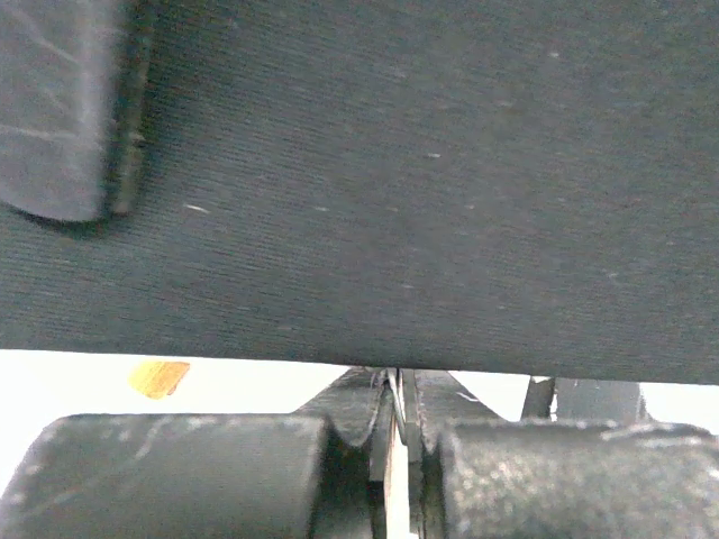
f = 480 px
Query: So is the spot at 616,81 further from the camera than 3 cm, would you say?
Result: yes
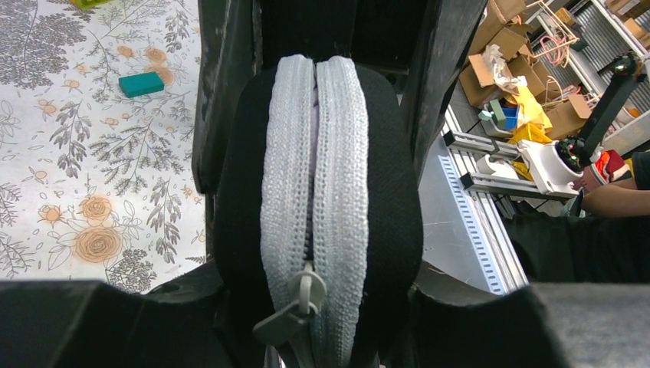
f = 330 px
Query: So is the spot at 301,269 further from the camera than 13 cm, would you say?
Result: no
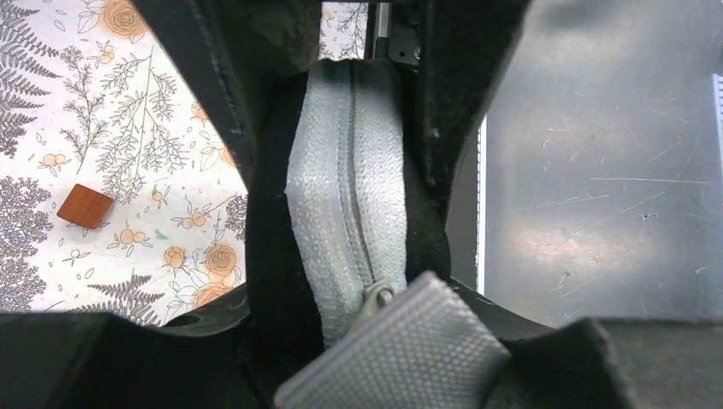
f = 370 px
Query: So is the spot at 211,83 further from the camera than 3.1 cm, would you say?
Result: yes
